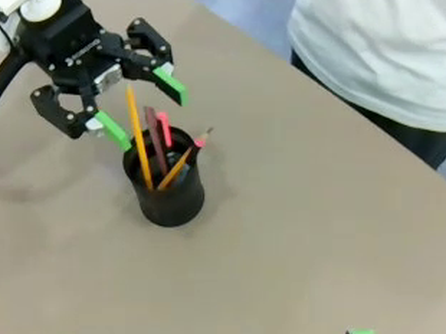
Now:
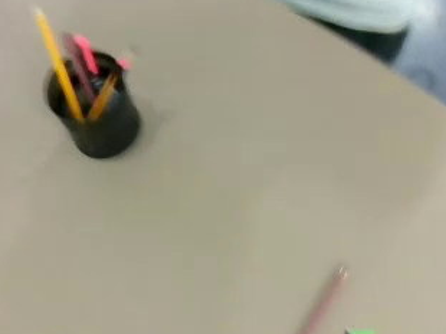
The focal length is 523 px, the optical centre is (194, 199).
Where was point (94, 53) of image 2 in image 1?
[171, 129]
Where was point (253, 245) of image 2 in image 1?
[296, 323]
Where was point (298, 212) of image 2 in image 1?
[340, 298]
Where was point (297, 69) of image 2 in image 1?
[353, 166]
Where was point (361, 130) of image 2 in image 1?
[406, 228]
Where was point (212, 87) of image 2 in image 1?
[274, 173]
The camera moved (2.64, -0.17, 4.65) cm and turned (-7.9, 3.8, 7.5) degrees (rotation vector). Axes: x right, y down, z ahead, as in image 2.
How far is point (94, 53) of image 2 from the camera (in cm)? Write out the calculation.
Same point in image 1: (171, 129)
Lens distortion: too large to triangulate
Depth ≈ 51.8 cm
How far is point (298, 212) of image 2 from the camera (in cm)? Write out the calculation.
Same point in image 1: (340, 298)
Lens distortion: too large to triangulate
Depth ≈ 54.6 cm
